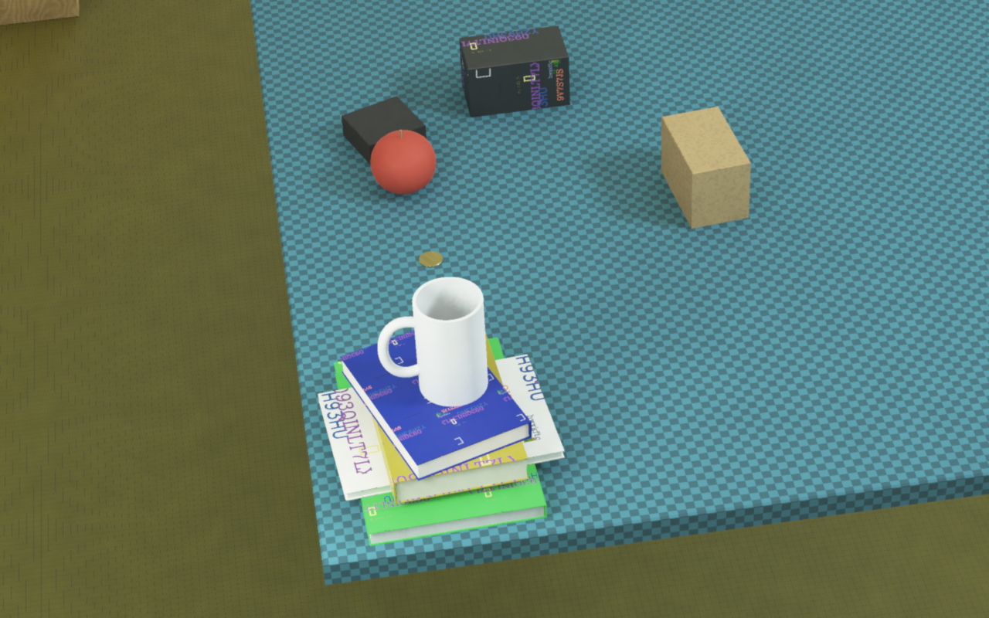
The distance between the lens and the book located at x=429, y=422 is 2.20m.
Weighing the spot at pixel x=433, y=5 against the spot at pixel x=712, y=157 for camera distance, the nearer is the spot at pixel x=712, y=157.
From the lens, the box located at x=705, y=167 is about 2.49m away.
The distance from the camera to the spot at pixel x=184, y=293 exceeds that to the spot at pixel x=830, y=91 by 1.10m.
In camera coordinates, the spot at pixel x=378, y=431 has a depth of 2.23m.
